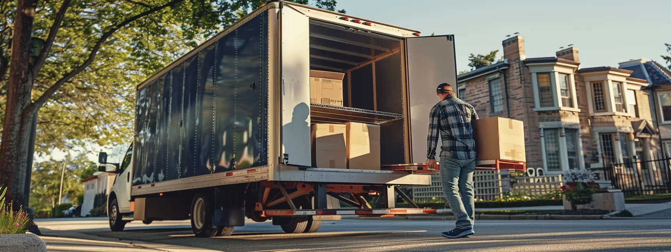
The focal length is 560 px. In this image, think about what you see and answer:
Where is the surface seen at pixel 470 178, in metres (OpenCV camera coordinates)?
(1.65, 0.64, 6.89)

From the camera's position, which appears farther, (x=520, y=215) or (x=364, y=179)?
(x=520, y=215)

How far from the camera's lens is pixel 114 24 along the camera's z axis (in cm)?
1581

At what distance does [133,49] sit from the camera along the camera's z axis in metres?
17.8

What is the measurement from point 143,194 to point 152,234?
41.1 inches

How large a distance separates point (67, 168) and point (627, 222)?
7905 centimetres

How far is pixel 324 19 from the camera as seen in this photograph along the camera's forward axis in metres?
7.84

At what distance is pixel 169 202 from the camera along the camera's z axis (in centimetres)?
1110

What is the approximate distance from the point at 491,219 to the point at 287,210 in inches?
407

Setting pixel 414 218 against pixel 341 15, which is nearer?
pixel 341 15

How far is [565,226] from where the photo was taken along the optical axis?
34.4ft

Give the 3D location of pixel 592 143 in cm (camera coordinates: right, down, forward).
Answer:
(1285, 88, 2819)

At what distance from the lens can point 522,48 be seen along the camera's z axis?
90.6 feet

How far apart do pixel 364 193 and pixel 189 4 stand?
28.9 ft

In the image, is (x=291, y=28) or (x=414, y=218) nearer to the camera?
(x=291, y=28)

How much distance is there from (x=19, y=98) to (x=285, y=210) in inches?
325

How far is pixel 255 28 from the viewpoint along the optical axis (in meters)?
7.82

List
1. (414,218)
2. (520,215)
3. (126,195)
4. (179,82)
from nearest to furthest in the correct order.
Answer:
(179,82) → (126,195) → (520,215) → (414,218)

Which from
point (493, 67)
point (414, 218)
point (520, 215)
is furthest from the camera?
point (493, 67)

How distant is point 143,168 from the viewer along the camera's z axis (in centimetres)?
1167

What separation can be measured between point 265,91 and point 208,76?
6.55 ft

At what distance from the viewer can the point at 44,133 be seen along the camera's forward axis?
1054 inches

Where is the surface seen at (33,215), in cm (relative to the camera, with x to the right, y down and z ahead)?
(-667, 198, 1251)
